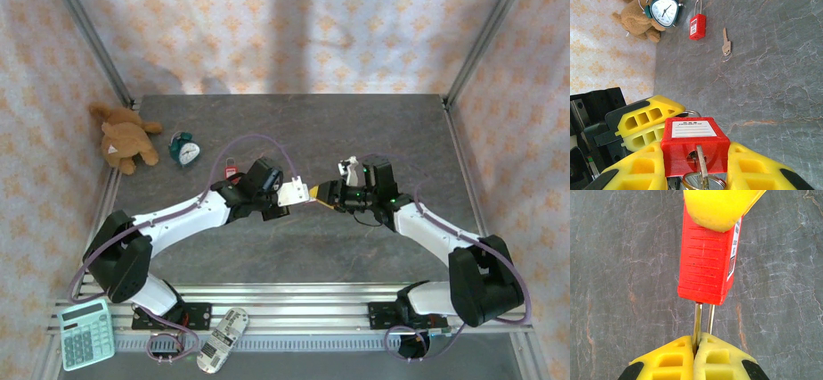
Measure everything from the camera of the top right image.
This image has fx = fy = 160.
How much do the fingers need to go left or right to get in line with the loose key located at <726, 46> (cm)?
4.9 right
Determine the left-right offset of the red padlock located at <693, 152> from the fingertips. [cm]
0.3 left
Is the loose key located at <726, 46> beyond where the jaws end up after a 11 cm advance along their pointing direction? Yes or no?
Yes
